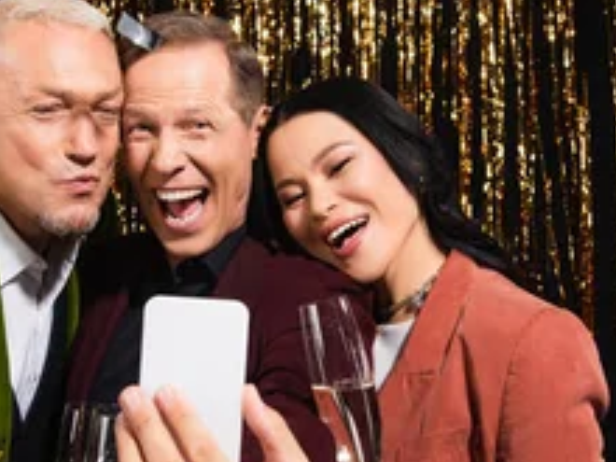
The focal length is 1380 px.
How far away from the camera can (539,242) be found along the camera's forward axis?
325 cm

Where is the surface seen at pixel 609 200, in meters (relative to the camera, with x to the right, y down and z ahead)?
(0.71, -0.07, 3.27)

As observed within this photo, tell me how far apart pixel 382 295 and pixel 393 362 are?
0.56ft

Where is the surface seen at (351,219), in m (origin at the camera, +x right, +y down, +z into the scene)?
(0.07, -0.02, 2.23)

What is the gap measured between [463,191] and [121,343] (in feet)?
4.27

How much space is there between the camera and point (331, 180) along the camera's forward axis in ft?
7.38

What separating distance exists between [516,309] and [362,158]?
36 centimetres

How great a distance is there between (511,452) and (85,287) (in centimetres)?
79

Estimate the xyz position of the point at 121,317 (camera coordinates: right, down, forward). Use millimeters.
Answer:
(-299, 139, 2203)

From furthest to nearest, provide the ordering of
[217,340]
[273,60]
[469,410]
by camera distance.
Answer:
[273,60], [469,410], [217,340]

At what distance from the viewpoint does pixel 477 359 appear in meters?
2.06

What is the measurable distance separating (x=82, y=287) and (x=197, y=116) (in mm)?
371

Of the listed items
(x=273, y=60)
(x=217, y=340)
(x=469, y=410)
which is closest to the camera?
(x=217, y=340)

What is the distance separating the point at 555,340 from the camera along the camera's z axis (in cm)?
208

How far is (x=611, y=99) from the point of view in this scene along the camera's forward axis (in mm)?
3261

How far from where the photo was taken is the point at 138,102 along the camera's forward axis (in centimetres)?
224

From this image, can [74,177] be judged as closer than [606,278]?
Yes

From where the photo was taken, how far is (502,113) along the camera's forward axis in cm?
324

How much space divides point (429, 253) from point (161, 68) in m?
0.54

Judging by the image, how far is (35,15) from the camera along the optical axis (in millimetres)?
2174

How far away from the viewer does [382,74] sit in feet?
10.7

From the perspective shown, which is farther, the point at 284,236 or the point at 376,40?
the point at 376,40

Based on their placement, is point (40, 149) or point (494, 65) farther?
point (494, 65)
